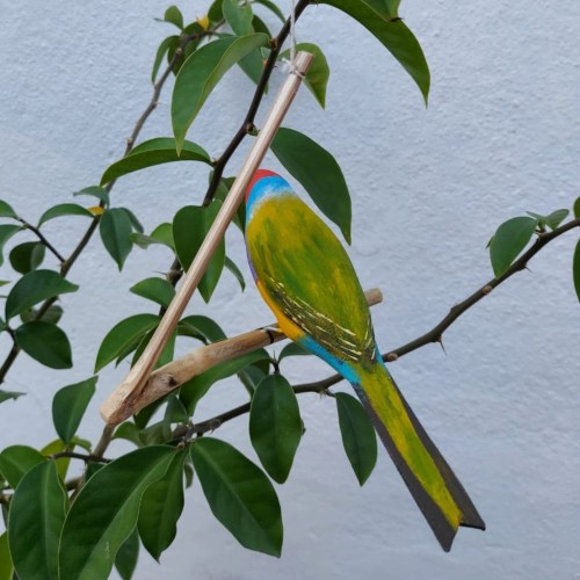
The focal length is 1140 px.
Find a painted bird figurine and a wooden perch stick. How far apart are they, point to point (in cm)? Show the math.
Painted bird figurine: pixel (343, 336), depth ≈ 41.4 cm
Wooden perch stick: pixel (212, 236), depth ≈ 41.0 cm
Gap in the image plane ≈ 6.0 cm
Depth gap = 41.4 − 41.0 = 0.4 cm
Total distance = √(gap in the image plane² + depth gap²) = √(6.0² + 0.4²) = 6.0 cm
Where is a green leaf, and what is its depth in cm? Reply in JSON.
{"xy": [205, 77], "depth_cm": 42.4}
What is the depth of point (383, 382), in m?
0.413
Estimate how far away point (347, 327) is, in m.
0.416
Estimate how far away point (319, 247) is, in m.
0.429
